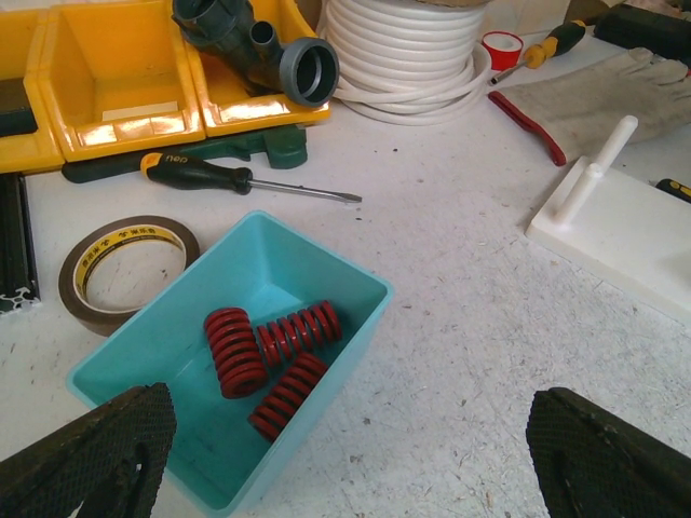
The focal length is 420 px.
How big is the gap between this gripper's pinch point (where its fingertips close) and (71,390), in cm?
17.5

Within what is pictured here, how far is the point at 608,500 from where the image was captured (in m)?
0.069

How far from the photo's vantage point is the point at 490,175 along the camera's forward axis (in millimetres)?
406

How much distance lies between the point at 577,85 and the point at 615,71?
0.061 meters

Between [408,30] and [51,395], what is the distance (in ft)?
1.317

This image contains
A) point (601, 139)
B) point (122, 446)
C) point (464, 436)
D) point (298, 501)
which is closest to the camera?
point (122, 446)

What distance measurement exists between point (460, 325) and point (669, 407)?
0.483 ft

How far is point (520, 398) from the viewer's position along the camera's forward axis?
11.04 inches

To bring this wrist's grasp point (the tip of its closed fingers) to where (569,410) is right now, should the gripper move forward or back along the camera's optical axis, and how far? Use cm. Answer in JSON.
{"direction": "back", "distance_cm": 1.7}

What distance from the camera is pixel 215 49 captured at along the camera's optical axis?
363 mm

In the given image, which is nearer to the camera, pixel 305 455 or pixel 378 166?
pixel 305 455

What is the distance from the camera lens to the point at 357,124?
44.4 cm

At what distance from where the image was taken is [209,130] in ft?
1.241

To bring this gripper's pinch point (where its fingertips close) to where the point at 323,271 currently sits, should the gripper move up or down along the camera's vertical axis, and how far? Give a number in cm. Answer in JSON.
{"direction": "up", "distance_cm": 2.9}

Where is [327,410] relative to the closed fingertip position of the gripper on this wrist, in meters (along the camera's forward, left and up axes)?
(0.175, 0.017, -0.061)

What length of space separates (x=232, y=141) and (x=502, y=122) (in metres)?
0.286

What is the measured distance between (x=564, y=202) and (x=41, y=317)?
0.406 metres

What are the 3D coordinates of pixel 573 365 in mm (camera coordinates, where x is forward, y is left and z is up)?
(296, -157, -71)

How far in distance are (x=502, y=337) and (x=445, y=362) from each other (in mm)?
49

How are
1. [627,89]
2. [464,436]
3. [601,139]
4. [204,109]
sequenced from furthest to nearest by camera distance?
1. [627,89]
2. [601,139]
3. [204,109]
4. [464,436]

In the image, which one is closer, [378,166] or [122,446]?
[122,446]

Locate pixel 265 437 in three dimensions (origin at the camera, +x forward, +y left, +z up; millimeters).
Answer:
(243, 51, -100)

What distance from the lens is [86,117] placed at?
0.405m

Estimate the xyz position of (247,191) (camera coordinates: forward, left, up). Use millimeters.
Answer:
(373, 93, 65)

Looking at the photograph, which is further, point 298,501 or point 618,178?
point 618,178

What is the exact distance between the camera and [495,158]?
42.1 centimetres

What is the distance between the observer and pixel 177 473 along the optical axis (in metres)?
0.183
